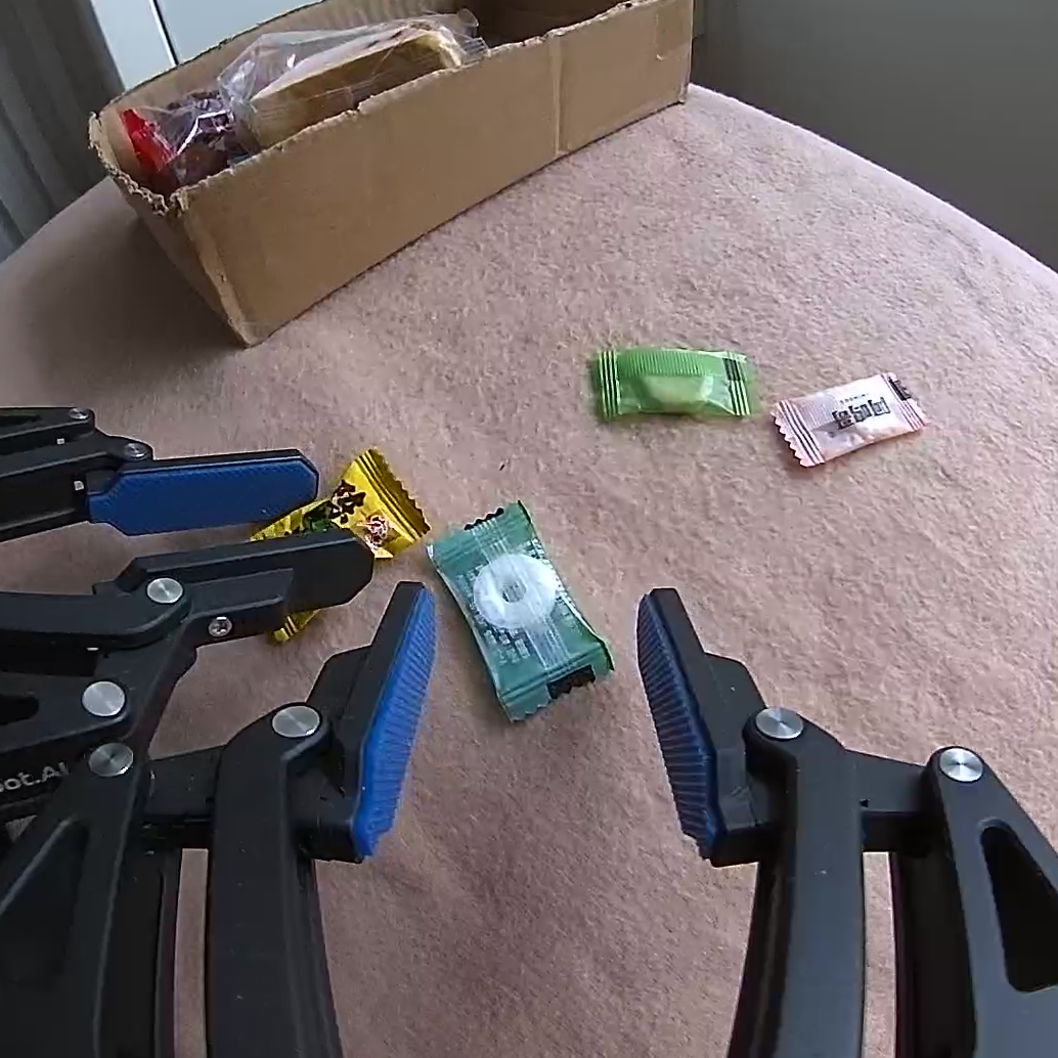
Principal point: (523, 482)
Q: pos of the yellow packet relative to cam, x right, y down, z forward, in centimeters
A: -4.0, 1.4, 15.4
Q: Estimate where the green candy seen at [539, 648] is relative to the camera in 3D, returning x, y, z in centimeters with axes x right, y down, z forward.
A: 0.2, 4.5, 13.2
